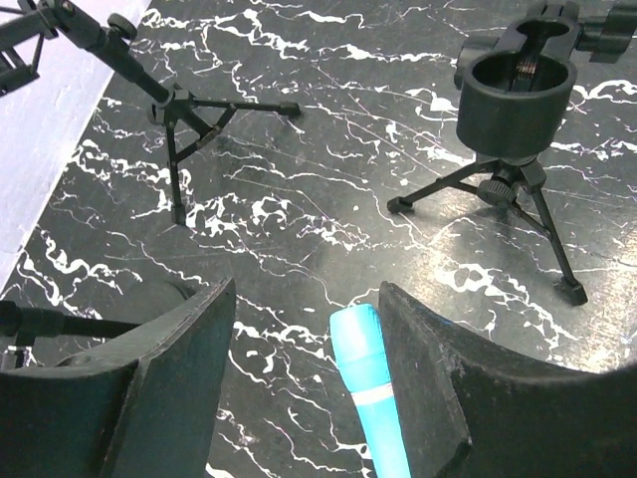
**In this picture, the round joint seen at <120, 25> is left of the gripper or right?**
left

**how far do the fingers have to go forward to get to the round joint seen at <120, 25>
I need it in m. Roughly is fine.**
roughly 0.24 metres

